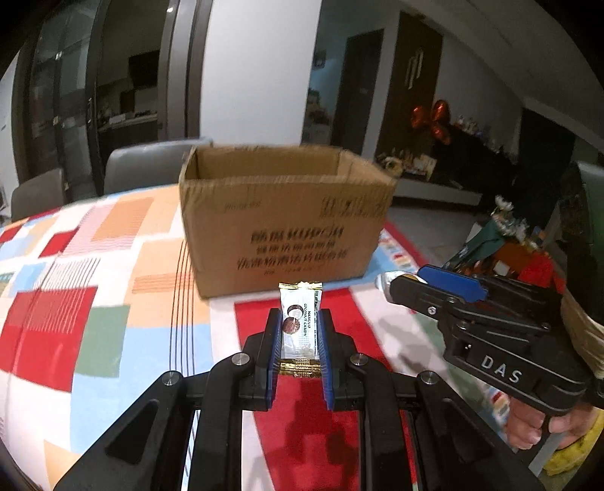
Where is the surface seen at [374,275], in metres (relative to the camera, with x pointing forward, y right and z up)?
(0.344, 0.115, -0.028)

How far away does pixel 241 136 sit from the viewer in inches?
45.23

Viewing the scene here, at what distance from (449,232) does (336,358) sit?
260.1 centimetres

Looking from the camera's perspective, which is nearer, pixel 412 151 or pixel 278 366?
pixel 278 366

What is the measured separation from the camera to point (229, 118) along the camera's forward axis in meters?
1.060

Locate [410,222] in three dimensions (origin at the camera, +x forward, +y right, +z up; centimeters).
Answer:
(214.0, 112.5, 35.0)

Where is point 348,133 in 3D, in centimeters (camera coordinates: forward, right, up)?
(276.9, 65.6, 165.6)

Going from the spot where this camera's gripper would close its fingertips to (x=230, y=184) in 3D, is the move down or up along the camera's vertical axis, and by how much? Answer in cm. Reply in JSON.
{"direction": "up", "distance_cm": 9.7}

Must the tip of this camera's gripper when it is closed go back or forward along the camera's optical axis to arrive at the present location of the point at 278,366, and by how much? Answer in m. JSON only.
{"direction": "back", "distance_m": 0.042}

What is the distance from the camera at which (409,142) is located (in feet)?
7.141

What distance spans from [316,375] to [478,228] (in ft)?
6.614

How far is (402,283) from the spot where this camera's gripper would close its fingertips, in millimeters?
70

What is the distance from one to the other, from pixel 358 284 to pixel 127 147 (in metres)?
0.737

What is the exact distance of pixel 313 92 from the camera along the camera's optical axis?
3276mm

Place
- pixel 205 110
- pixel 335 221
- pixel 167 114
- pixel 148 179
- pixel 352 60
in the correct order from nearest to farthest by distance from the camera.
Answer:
pixel 335 221 → pixel 148 179 → pixel 205 110 → pixel 167 114 → pixel 352 60

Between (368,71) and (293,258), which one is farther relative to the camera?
(368,71)

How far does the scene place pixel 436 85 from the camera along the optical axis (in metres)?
1.762

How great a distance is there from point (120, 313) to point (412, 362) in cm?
36.4

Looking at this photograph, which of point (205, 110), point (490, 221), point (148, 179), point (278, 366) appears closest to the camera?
point (278, 366)

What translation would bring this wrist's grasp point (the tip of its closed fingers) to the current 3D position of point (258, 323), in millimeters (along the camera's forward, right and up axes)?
(124, -47, -41)

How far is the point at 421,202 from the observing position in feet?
8.200

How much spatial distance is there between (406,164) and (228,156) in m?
2.386

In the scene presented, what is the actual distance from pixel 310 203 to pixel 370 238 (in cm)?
10.2

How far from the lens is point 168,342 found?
21.4cm

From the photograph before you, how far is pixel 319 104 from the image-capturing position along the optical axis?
3234mm

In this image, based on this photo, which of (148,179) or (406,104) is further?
(406,104)

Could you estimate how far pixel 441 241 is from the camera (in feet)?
6.342
